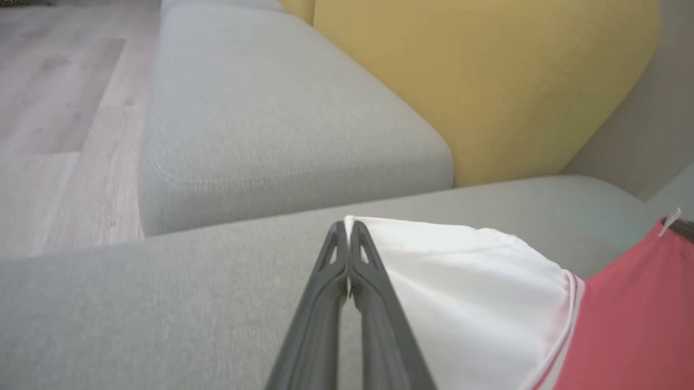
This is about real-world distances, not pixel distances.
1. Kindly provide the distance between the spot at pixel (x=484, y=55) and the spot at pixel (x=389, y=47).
327 millimetres
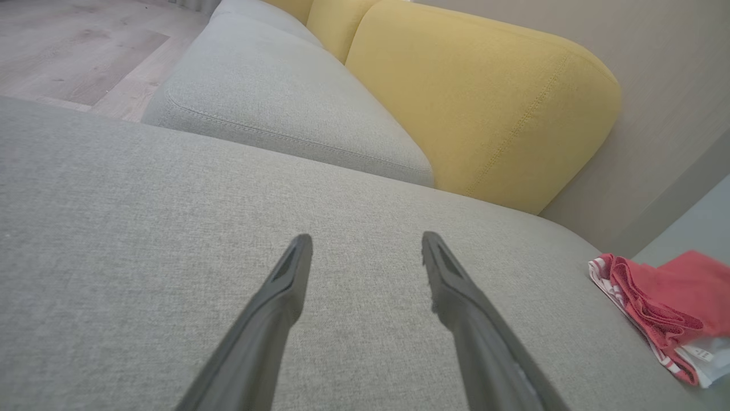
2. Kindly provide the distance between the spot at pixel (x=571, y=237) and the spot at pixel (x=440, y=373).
532 millimetres
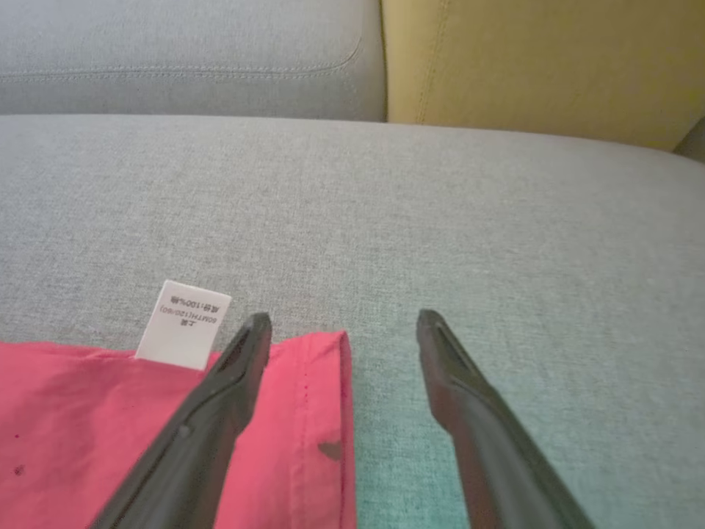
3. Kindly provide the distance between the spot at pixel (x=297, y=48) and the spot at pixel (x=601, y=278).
364 millimetres
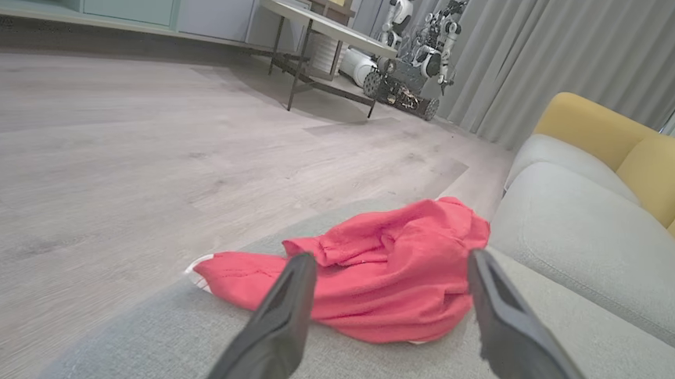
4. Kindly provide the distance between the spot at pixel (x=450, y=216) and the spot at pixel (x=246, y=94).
1964 millimetres
